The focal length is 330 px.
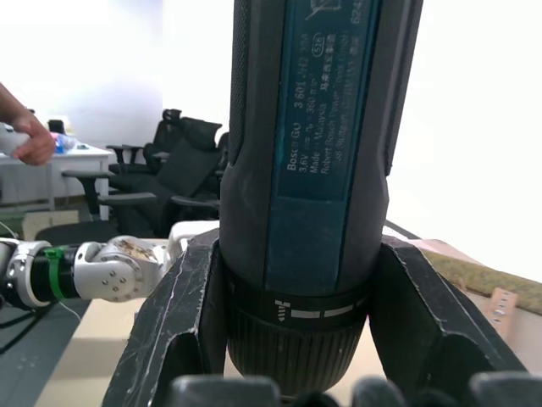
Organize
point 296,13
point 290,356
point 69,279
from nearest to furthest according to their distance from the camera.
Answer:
point 296,13 < point 290,356 < point 69,279

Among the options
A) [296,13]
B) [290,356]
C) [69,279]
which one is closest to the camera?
[296,13]

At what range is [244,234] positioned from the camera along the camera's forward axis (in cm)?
6.8

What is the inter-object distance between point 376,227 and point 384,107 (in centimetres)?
2.4

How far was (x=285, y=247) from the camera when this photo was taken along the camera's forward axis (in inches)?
2.60

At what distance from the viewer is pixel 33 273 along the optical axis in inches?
12.56

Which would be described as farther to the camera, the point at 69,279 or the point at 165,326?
the point at 69,279

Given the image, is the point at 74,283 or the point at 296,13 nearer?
the point at 296,13

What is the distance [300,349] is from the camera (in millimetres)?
75

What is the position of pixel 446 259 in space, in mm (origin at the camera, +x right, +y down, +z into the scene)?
(334, 113, 651)

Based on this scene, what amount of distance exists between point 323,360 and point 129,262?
11.26 inches

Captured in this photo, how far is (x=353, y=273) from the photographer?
2.76 inches

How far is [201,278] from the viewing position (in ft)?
0.21

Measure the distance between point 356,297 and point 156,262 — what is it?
291mm

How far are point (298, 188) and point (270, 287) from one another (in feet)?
0.07

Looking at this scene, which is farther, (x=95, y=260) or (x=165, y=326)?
(x=95, y=260)

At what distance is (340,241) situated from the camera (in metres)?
0.07

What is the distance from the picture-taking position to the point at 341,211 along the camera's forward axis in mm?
64

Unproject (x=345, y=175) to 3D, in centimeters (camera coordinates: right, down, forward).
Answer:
(1.3, -0.5, 6.2)

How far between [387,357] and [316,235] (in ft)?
0.11

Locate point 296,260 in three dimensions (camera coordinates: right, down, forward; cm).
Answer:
(0.4, 1.2, 6.7)

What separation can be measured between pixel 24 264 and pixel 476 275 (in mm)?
681

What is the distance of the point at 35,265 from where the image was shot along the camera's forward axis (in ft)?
1.05
